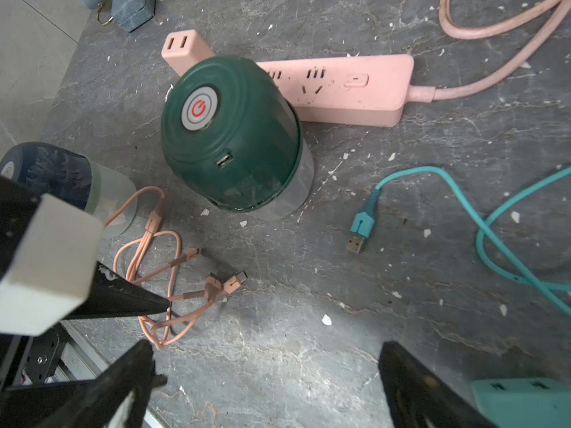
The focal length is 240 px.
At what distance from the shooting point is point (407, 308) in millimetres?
177

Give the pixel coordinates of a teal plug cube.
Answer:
(530, 404)

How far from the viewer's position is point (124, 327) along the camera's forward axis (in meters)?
0.27

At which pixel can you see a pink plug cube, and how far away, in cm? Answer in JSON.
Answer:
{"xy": [183, 46], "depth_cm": 22.0}

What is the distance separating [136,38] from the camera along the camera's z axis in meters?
0.38

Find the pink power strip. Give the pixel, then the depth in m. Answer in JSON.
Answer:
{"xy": [341, 89], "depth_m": 0.199}

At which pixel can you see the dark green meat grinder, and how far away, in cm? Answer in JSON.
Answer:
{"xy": [233, 137], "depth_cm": 12.2}

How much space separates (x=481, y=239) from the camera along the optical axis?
17.0cm

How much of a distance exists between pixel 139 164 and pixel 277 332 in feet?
0.90

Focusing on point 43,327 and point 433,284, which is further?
point 433,284

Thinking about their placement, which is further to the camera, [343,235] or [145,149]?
[145,149]

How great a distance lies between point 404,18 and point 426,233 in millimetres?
183

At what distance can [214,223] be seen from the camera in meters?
0.25

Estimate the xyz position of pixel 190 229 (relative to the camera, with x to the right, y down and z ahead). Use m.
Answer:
(-0.107, 0.016, 0.261)

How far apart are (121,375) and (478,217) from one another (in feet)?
0.69

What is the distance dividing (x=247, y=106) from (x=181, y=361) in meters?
0.23

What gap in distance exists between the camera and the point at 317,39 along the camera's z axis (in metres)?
0.25

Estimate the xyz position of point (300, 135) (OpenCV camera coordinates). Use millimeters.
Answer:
(9, -50, 163)

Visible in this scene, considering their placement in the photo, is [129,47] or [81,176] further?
[129,47]

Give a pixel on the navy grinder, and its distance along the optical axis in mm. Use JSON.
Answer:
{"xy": [48, 174], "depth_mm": 214}

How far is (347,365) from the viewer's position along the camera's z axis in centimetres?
18.3

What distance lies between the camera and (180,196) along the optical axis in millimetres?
277
